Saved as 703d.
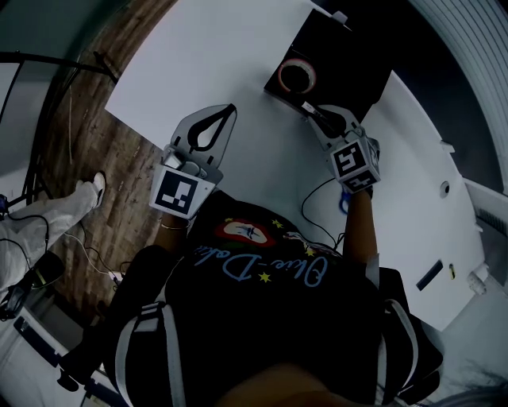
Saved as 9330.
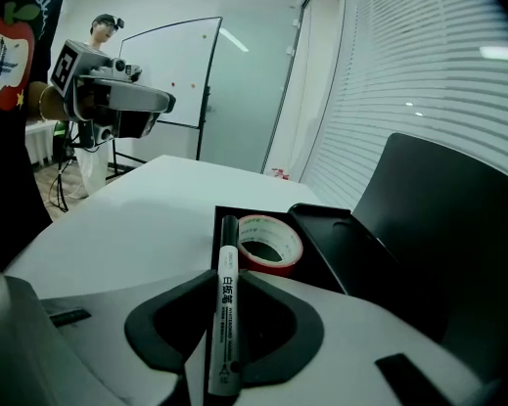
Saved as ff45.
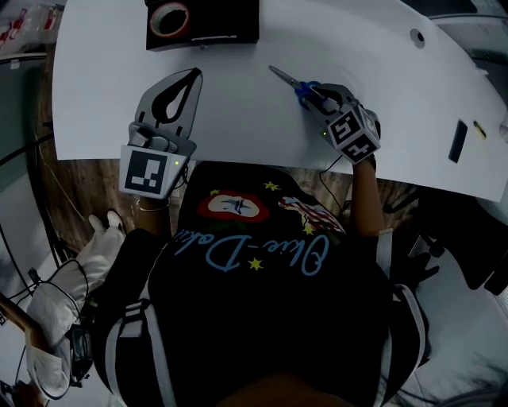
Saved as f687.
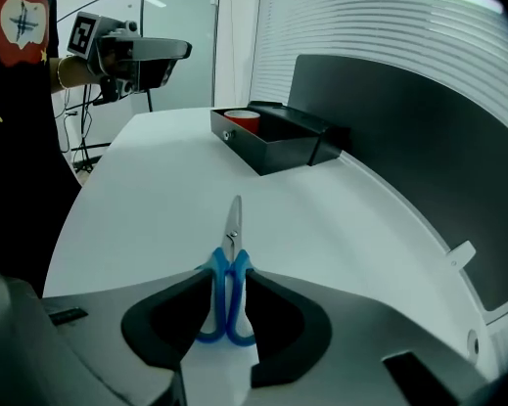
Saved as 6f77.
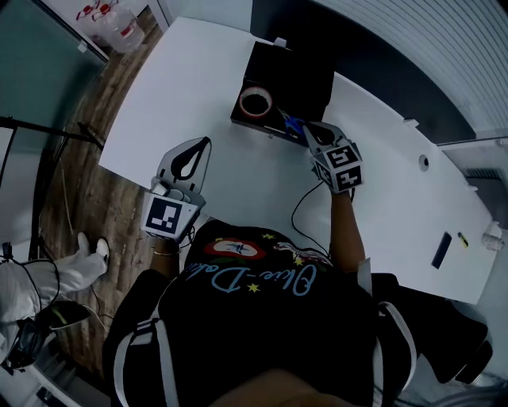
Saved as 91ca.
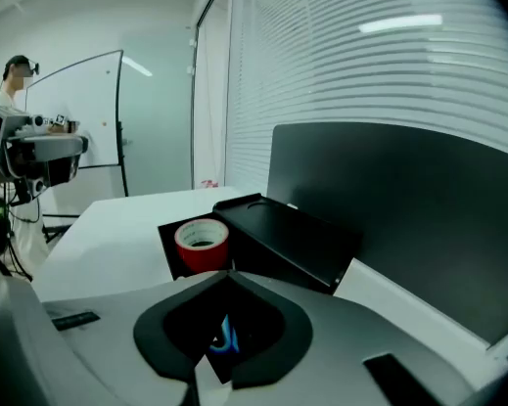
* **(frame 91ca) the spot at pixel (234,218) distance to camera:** 258 mm
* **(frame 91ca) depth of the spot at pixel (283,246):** 194 mm
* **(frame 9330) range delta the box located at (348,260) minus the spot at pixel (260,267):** 33 mm
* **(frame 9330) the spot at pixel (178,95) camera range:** 907 mm
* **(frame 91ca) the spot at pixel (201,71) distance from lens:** 1130 mm
